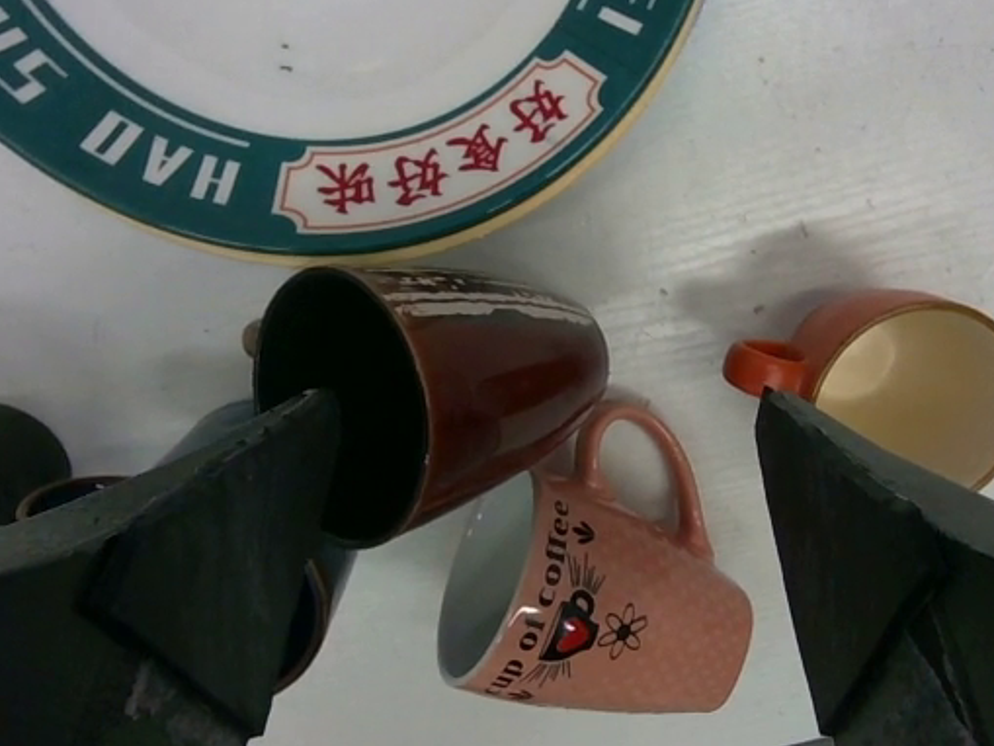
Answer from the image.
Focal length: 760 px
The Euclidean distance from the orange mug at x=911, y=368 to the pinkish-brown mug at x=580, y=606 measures 133 mm.
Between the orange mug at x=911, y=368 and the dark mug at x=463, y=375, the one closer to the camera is the dark mug.
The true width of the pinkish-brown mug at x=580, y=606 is 86 mm.
